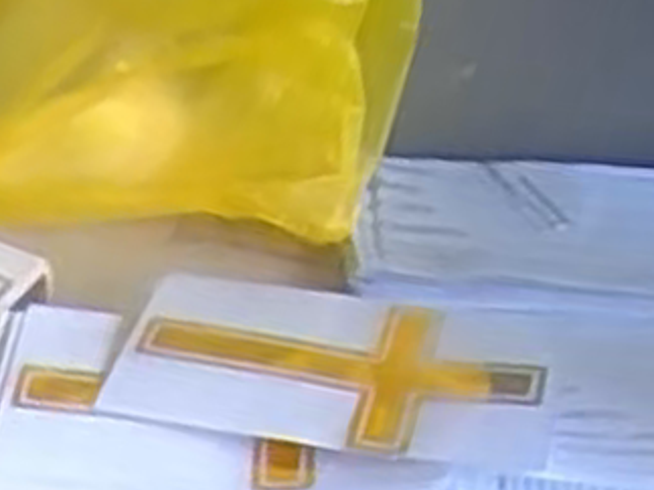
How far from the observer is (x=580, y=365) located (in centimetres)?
41.1

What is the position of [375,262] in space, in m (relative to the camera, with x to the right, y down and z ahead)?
(0.014, 0.005, 0.449)

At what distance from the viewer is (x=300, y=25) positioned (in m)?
0.439

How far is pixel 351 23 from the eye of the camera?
43.9 cm

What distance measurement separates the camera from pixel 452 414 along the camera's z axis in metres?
0.364

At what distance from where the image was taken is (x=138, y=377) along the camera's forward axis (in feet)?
1.223

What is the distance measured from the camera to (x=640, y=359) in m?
0.427

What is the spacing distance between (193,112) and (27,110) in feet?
0.159

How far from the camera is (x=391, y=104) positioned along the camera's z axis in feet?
1.600

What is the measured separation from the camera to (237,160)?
477mm

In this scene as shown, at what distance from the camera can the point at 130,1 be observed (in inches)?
16.64

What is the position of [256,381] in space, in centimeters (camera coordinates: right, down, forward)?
(-1.7, 3.2, 37.0)

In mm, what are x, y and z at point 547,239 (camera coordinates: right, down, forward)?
(67, -2, 477)
